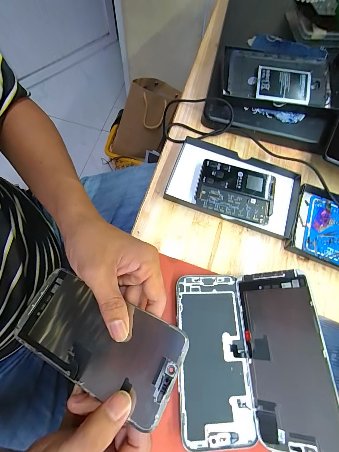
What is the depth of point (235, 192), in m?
0.304
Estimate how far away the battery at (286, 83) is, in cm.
32.9
